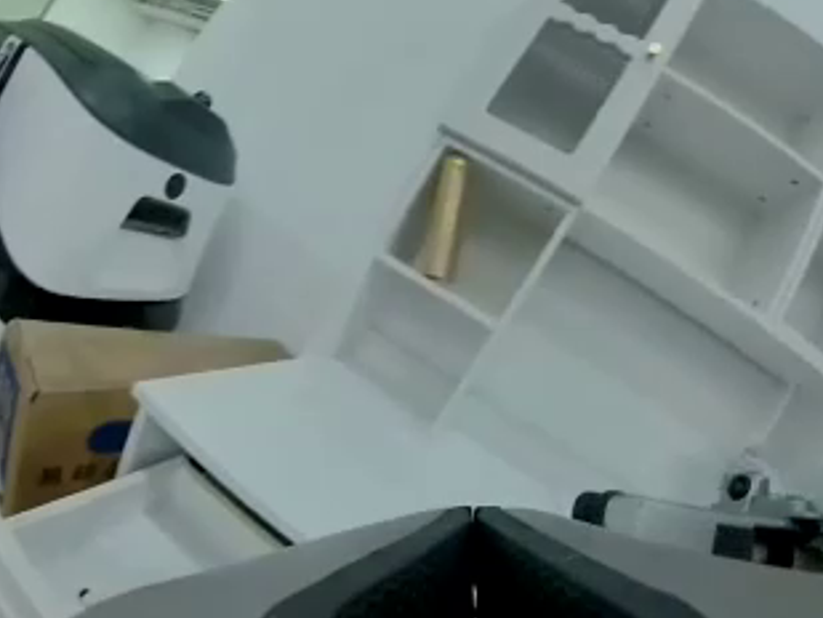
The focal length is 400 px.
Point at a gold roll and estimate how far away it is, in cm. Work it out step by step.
Position in the image: (448, 217)
Edges: (432, 277), (460, 152)
Size in the image = √((460 − 432)² + (277 − 152)²) = 128 px
True size ≈ 24.2 cm
Depth = focal length × true size ÷ size in the image = 400 × 24.2 ÷ 128 = 75.6 cm
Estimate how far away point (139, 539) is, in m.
0.394
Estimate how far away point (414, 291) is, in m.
0.973
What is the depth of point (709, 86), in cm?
89.5
